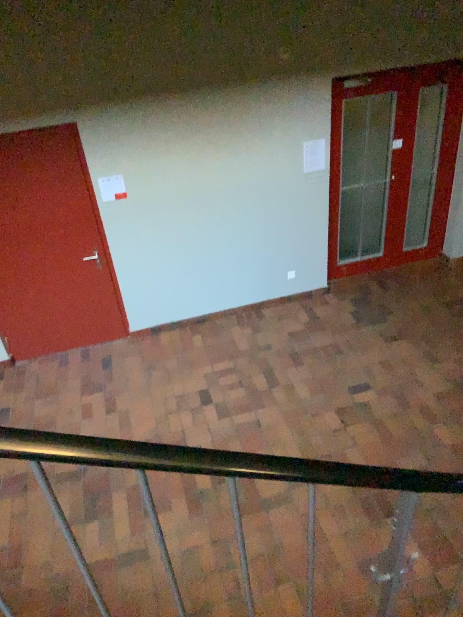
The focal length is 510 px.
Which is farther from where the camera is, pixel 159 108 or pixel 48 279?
pixel 48 279

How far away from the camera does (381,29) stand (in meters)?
4.15

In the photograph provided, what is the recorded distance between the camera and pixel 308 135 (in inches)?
183

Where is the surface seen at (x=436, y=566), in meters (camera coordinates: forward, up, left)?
(3.07, -1.58, -1.23)

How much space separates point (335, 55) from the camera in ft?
14.6

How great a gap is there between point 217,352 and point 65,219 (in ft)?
6.09

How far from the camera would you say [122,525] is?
349 centimetres

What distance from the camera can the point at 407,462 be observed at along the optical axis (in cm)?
368

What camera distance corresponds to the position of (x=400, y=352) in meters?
4.73

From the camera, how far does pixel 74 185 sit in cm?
438

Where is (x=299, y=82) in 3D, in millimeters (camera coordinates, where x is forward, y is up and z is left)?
(4430, 1898, -592)

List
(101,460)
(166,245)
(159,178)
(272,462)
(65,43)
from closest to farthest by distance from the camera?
(101,460) < (272,462) < (65,43) < (159,178) < (166,245)

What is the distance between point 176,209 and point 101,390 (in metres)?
1.79

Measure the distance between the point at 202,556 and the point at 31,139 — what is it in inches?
132

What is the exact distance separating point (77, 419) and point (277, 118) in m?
3.14

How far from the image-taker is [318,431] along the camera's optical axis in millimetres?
3998

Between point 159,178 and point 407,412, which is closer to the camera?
point 407,412

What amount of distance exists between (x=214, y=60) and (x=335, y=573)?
377cm

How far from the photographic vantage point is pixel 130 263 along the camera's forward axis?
4.89 metres

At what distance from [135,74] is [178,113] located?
0.45 meters

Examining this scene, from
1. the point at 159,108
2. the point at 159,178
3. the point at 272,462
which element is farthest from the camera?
the point at 159,178

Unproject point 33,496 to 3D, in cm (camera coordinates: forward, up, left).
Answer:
(384, -146, 147)

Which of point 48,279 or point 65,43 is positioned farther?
point 48,279
